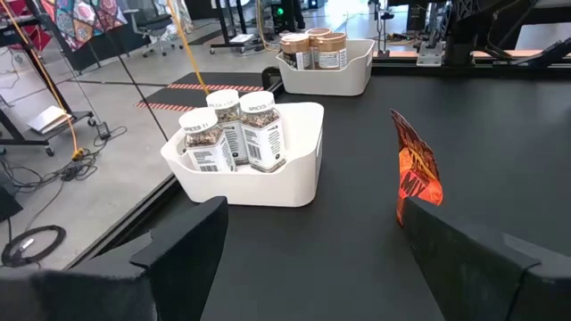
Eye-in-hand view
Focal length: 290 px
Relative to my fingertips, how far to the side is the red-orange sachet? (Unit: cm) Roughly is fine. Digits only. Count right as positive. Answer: +12
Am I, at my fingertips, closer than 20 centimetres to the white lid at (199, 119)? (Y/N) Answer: N
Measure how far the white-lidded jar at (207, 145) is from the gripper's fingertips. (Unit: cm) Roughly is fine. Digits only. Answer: 27
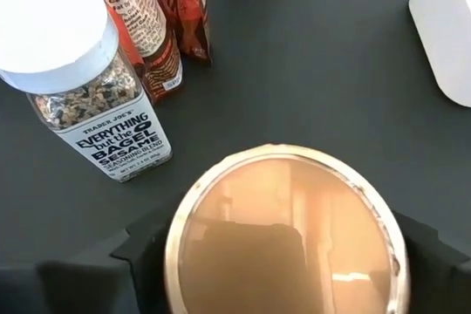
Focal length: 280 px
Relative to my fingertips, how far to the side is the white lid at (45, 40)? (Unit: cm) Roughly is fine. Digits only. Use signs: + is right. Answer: -8
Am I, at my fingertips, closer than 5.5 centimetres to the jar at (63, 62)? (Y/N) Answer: N
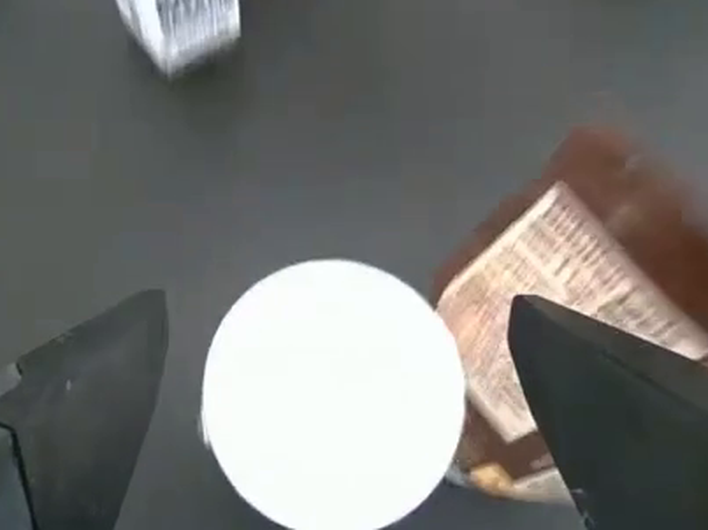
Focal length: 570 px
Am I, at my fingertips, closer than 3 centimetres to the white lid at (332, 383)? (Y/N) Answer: Y
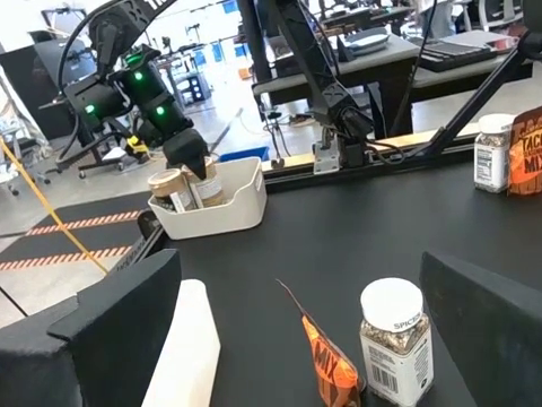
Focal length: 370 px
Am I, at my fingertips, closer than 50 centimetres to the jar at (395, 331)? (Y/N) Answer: Y
